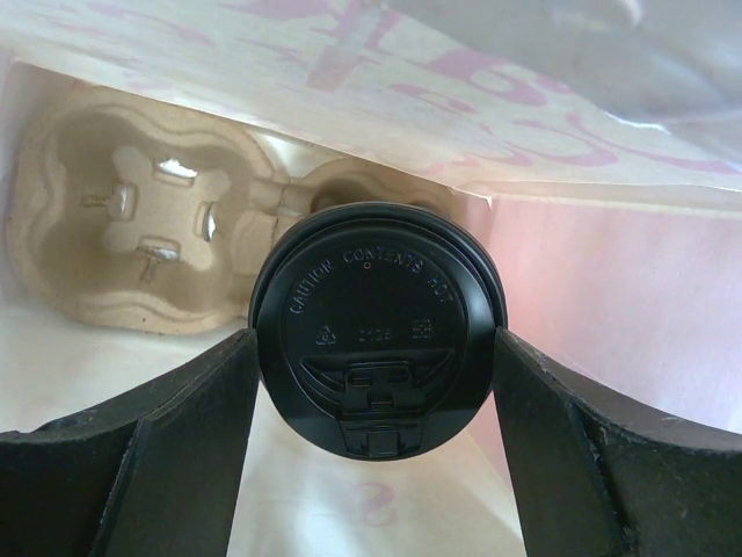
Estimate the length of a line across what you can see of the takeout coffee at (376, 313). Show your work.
Actual size ≈ 8.2 cm
Edge pixels: (348, 456), (398, 206)
Apparent size = √((398 − 348)² + (456 − 206)²) = 255 px
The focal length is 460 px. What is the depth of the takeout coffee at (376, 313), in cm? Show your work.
Distance from the camera = focal length × actual size ÷ apparent size = 460 × 8.2 ÷ 255 = 14.8 cm
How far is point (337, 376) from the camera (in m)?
0.15
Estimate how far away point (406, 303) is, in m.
0.14
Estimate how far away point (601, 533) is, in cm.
7.5
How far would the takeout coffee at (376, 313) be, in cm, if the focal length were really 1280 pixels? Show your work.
Distance from the camera = focal length × actual size ÷ apparent size = 1280 × 8.2 ÷ 255 = 41.2 cm
